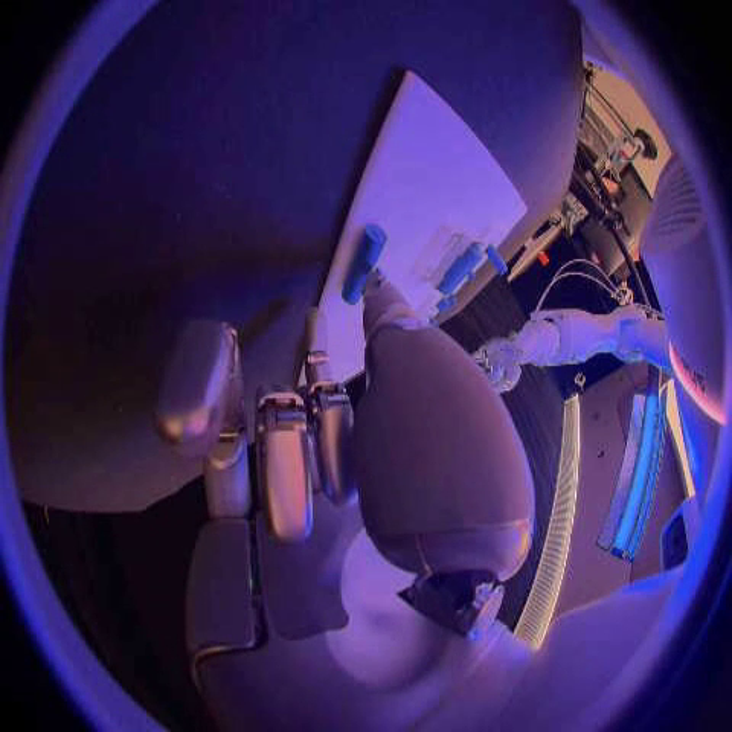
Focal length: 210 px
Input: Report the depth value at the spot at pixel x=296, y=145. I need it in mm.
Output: 61 millimeters
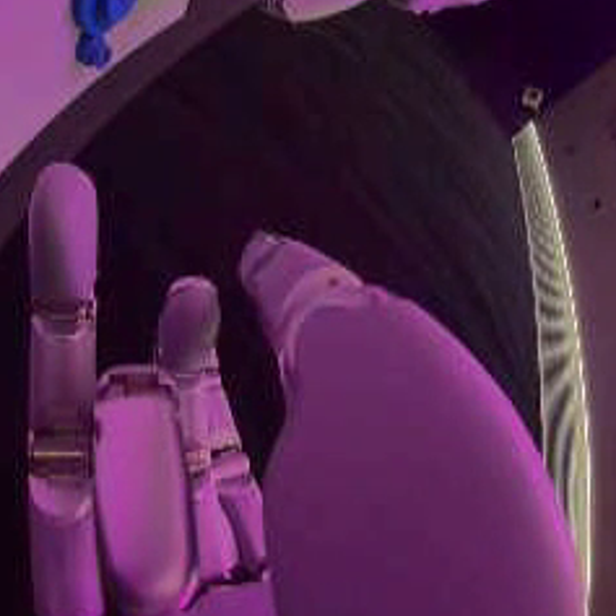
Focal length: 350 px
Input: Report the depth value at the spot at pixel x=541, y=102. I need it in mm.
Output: 2503 millimeters
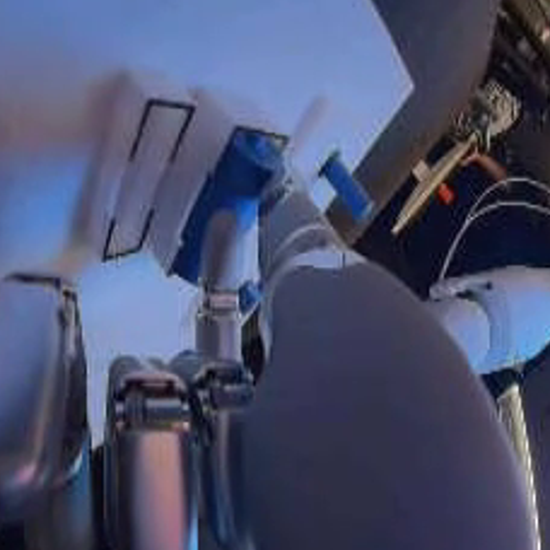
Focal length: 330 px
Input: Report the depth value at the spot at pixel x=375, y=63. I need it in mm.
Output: 195 millimeters
